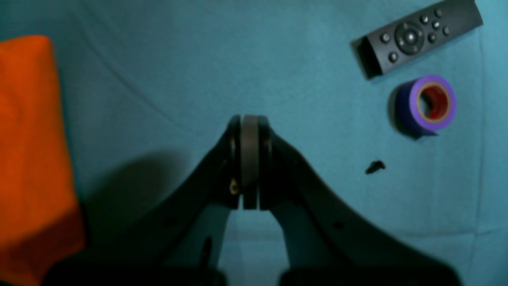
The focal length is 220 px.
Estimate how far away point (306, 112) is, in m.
0.19
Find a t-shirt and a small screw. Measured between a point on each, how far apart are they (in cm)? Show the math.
T-shirt: at (32, 139), depth ~ 14.0 cm
Small screw: at (375, 167), depth ~ 20.1 cm
Difference in the image plane ~ 25.8 cm
Depth difference = 20.1 - 14.0 = 6.1 cm
Total distance = sqrt(difference in the image plane**2 + depth difference**2) = sqrt(25.8**2 + 6.1**2) = 26.5 cm
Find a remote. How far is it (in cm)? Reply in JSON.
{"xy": [416, 37], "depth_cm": 19.5}
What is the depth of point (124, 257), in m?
0.05
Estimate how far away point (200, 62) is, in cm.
17.2
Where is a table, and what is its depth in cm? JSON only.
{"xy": [158, 80], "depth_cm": 16.5}
